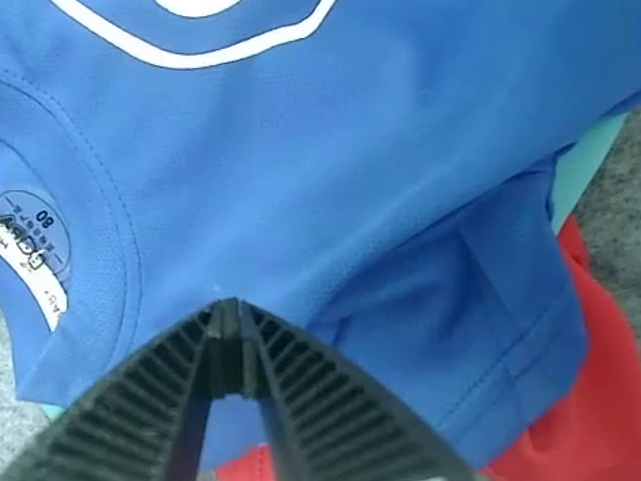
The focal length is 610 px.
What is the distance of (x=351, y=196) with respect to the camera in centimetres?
16.5

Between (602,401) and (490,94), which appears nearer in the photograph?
(490,94)

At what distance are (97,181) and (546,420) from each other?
15.1cm

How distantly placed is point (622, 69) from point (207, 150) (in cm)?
11.5

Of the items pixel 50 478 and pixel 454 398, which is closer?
pixel 50 478

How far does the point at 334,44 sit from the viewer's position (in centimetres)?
17.3

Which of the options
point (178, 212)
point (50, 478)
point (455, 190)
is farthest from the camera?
point (178, 212)

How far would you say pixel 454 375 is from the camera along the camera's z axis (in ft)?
0.58

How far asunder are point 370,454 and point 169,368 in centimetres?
3.8

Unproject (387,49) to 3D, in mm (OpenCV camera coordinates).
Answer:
(19, -54, 173)

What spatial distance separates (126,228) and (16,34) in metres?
0.07

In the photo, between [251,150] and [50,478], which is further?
[251,150]

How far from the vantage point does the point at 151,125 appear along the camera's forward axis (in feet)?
0.58

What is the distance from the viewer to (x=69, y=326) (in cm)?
18.2

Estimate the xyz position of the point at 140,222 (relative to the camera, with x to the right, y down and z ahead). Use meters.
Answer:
(-0.054, -0.005, 0.182)

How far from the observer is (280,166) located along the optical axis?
0.570 feet

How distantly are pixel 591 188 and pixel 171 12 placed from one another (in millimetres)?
152

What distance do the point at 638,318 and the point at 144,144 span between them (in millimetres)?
178

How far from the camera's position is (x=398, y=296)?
0.17m

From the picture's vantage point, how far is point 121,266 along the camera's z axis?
183 millimetres

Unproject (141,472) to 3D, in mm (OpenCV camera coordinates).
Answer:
(-24, 31, 83)

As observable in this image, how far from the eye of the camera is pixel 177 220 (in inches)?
7.09

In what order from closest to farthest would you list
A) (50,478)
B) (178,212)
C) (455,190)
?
(50,478)
(455,190)
(178,212)
